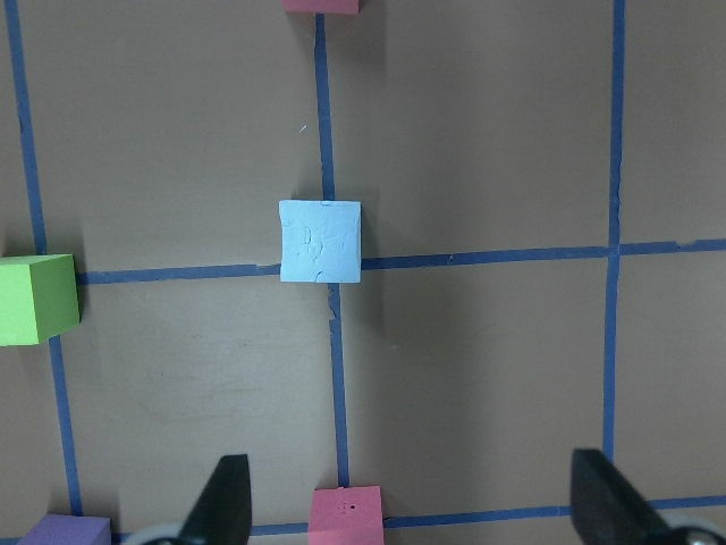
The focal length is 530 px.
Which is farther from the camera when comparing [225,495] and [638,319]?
[638,319]

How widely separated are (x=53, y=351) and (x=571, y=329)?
0.45 metres

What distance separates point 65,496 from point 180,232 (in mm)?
262

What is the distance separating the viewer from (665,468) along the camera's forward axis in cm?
47.7

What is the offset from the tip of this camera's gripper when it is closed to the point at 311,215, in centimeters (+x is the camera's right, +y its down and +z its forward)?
(-5.2, -10.1, 22.1)

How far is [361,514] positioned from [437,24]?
15.87 inches

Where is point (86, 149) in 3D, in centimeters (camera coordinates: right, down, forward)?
(-22.8, -10.2, 42.8)

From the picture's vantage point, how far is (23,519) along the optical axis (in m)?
0.47

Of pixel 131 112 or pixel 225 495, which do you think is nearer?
pixel 225 495

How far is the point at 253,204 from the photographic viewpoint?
437mm

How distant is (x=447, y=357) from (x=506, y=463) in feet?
0.37

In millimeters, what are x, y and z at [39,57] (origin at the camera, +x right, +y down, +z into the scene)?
(-261, -173, 417)

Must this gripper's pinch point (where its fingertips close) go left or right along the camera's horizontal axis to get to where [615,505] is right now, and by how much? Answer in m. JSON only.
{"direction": "right", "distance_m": 0.044}

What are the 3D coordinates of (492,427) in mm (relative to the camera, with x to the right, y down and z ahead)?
(113, 136, 468)

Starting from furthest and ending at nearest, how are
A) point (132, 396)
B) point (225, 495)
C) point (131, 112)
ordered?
point (132, 396) > point (131, 112) > point (225, 495)

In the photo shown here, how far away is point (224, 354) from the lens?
45.4cm

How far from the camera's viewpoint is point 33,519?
1.544 ft

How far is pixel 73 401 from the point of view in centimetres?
45.6

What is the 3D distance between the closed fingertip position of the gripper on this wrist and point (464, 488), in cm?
35.1

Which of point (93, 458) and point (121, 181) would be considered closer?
point (121, 181)

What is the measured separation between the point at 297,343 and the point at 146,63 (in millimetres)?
259

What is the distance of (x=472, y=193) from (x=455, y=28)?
0.432ft

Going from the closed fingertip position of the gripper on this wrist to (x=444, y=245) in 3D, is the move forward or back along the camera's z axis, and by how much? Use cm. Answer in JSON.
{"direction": "forward", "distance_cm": 28.5}

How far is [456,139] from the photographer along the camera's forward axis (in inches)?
17.06

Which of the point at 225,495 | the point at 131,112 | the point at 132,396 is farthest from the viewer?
the point at 132,396

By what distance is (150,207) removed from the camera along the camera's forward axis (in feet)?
1.43

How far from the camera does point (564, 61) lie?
427 millimetres
